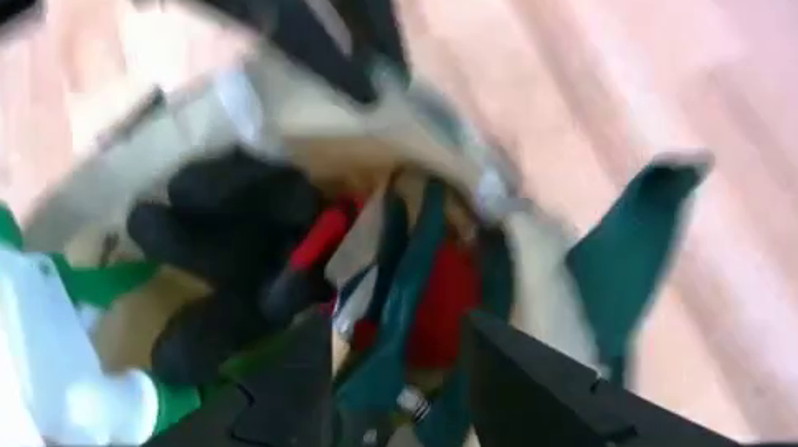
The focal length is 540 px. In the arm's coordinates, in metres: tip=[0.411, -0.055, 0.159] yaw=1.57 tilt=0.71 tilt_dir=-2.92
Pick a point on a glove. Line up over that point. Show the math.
Glove: at (222, 256)
Spot straight below the gripper: (416, 368)
Gap right in the picture ~ -0.057 m
Gap up in the picture ~ 0.032 m
Picture right, in the arm's axes = (cos(yaw), sin(yaw)) = (cos(1.57), sin(1.57)) = (0.001, 1.000)
Picture up, in the arm's axes = (-sin(yaw), cos(yaw)) = (-1.000, 0.001)
Move = gap right * picture right + gap up * picture up = -0.057 * (0.001, 1.000) + 0.032 * (-1.000, 0.001) = (-0.032, -0.057) m
Target = tip + move = (0.411, -0.055) + (-0.032, -0.057) = (0.379, -0.112) m
Length of the move = sqrt((-0.032)**2 + (-0.057)**2) = 0.065 m
Lined up to begin with (within 0.02 m)? 0.065 >= 0.02, so no
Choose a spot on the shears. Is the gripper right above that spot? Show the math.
Shears: at (377, 428)
Spot straight below the gripper: (416, 368)
Gap right in the picture ~ -0.013 m
Gap up in the picture ~ -0.020 m
Picture right, in the arm's axes = (cos(yaw), sin(yaw)) = (cos(1.57), sin(1.57)) = (0.001, 1.000)
Picture up, in the arm's axes = (-sin(yaw), cos(yaw)) = (-1.000, 0.001)
Move = gap right * picture right + gap up * picture up = -0.013 * (0.001, 1.000) + (-0.020) * (-1.000, 0.001) = (0.020, -0.013) m
Target = tip + move = (0.411, -0.055) + (0.020, -0.013) = (0.431, -0.068) m
Length of the move = sqrt(0.020**2 + (-0.013)**2) = 0.024 m
Lined up (within 0.02 m)? 0.024 >= 0.02, so no
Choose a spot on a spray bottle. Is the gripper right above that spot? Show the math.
Spray bottle: at (32, 345)
Spot straight below the gripper: (416, 368)
Gap right in the picture ~ -0.086 m
Gap up in the picture ~ -0.001 m
Picture right, in the arm's axes = (cos(yaw), sin(yaw)) = (cos(1.57), sin(1.57)) = (0.001, 1.000)
Picture up, in the arm's axes = (-sin(yaw), cos(yaw)) = (-1.000, 0.001)
Move = gap right * picture right + gap up * picture up = -0.086 * (0.001, 1.000) + (-0.001) * (-1.000, 0.001) = (0.001, -0.086) m
Target = tip + move = (0.411, -0.055) + (0.001, -0.086) = (0.412, -0.141) m
Length of the move = sqrt(0.001**2 + (-0.086)**2) = 0.086 m
Lined up (within 0.02 m)? 0.086 >= 0.02, so no
